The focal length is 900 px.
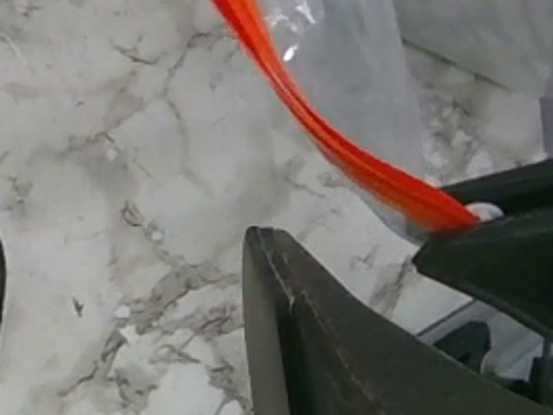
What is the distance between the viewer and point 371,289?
549 mm

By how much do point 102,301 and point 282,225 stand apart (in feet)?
0.43

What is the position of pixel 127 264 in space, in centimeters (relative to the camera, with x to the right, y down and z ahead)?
(-6.5, 2.4, 38.6)

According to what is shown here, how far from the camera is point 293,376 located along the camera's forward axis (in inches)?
4.30

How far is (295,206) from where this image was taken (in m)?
0.48

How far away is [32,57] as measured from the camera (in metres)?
0.34

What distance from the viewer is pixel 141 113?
0.39 meters

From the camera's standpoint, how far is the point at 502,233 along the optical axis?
9.66 inches

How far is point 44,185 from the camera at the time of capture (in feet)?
1.14

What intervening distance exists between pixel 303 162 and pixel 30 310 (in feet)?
0.64

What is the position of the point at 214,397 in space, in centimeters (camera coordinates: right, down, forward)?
(-3.1, 8.9, 43.3)

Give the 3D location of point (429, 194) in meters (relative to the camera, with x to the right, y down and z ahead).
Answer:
(0.039, -0.004, 0.243)

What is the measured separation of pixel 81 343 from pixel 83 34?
0.416 ft

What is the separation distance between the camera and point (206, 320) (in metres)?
0.43

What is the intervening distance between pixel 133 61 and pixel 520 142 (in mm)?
429

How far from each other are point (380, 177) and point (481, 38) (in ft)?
1.08

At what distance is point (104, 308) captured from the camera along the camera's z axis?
375mm
